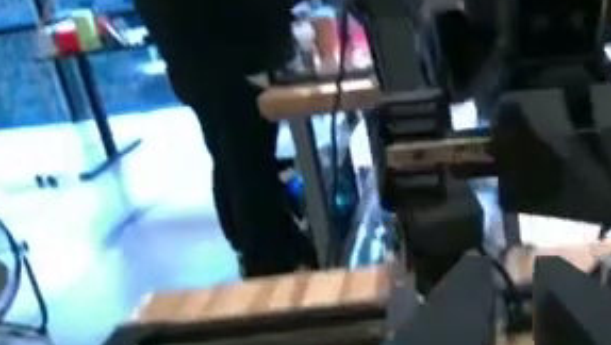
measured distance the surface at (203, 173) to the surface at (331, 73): 222.3 centimeters
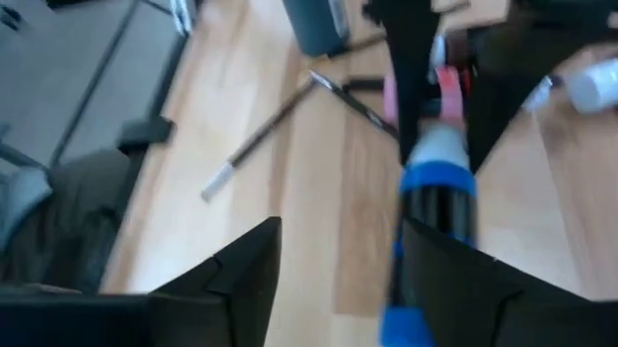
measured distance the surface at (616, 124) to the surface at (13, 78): 295.2 centimeters
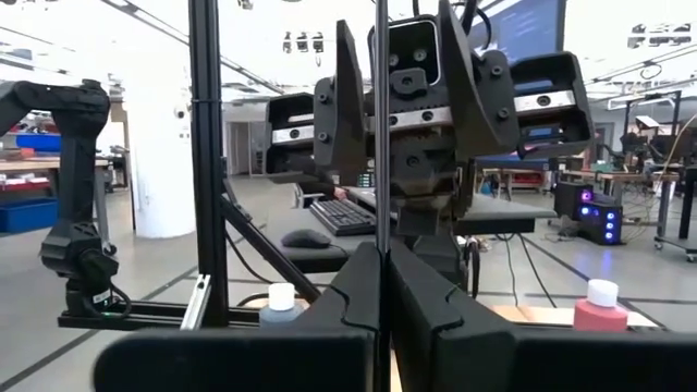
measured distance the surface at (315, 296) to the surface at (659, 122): 538.8 centimeters
